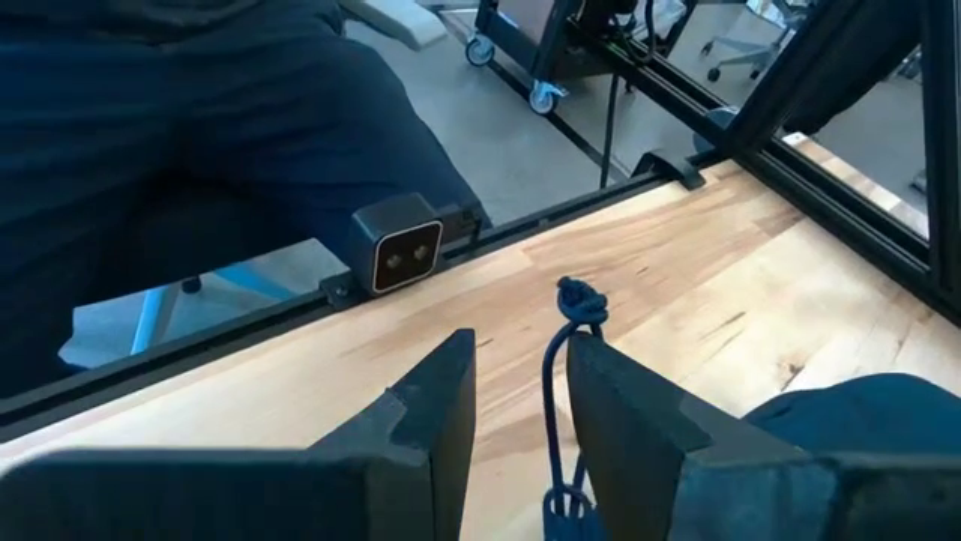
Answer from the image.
<question>Robot: what's my move to the fabric at [114, 110] in my own frame, on all axes?
a: left: 0.28 m, up: 0.04 m, forward: 0.28 m b: right: 0.28 m, up: 0.04 m, forward: 0.28 m c: right: 0.28 m, down: 0.04 m, forward: 0.28 m d: left: 0.28 m, down: 0.04 m, forward: 0.28 m</question>
<answer>a</answer>
